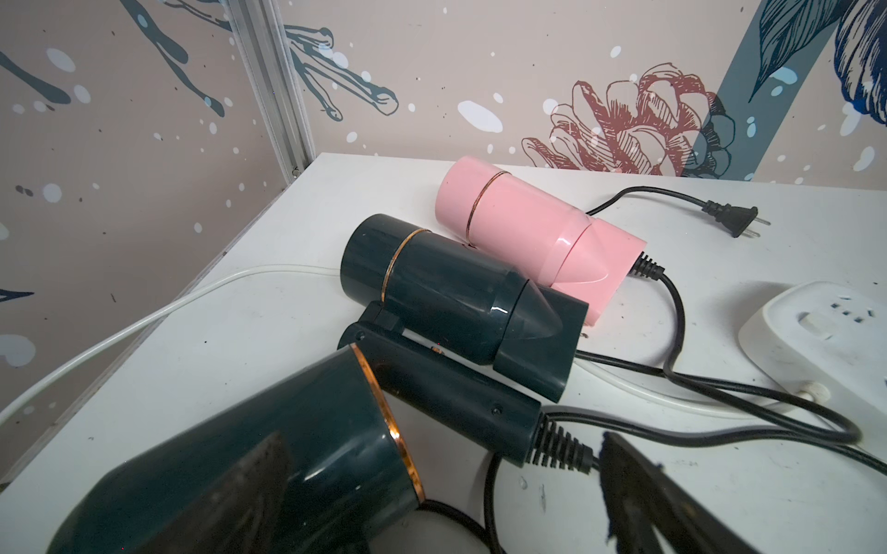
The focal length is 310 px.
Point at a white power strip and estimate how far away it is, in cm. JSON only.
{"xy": [796, 341], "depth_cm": 19.5}
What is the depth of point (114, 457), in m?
0.176
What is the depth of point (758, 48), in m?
0.341
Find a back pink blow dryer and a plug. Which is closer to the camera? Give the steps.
Back pink blow dryer: pixel (577, 255), depth ~ 22.9 cm
Plug: pixel (734, 216), depth ~ 30.4 cm
Comparison: 22.9 < 30.4
Answer: back pink blow dryer
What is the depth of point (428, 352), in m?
0.184
